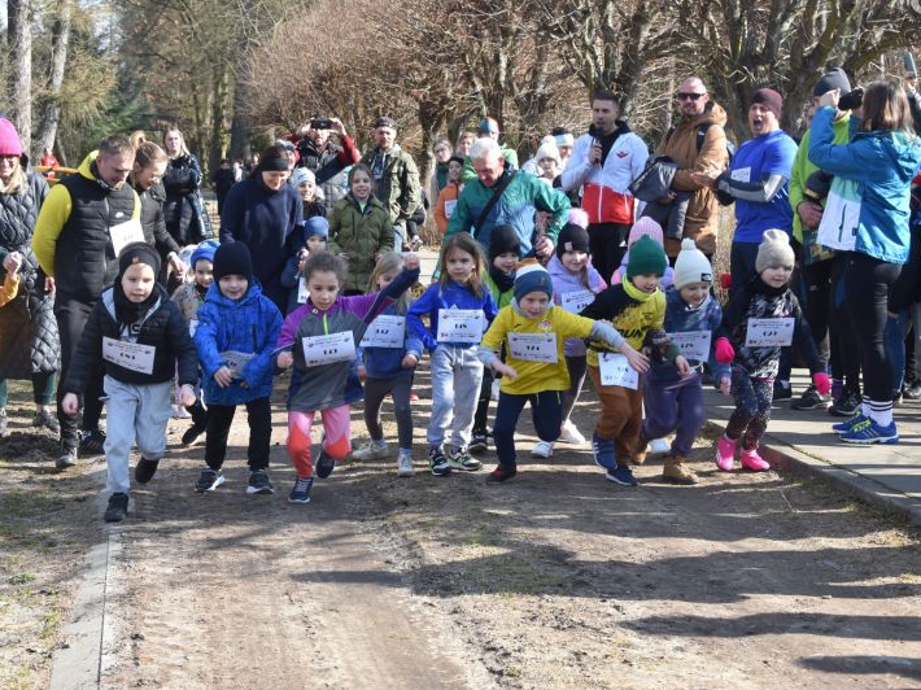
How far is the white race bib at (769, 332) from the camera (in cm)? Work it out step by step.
Edges: (745, 331), (794, 332)
True span ~ 29.7 cm
Apparent span = sqrt((794 - 745)**2 + (332 - 331)**2) = 49 px
Focal length ~ 1410 px
Depth = focal length * true span / apparent span = 1410 * 29.7 / 49 = 854.6 cm
